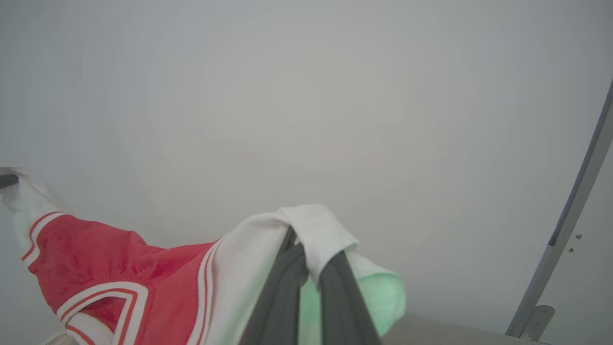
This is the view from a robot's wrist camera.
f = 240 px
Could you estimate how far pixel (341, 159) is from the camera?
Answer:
The depth is 524 millimeters.
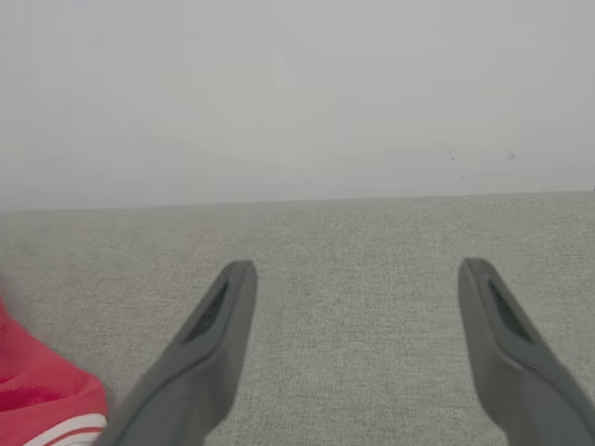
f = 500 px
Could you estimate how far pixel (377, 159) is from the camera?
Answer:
The depth is 571 millimeters.
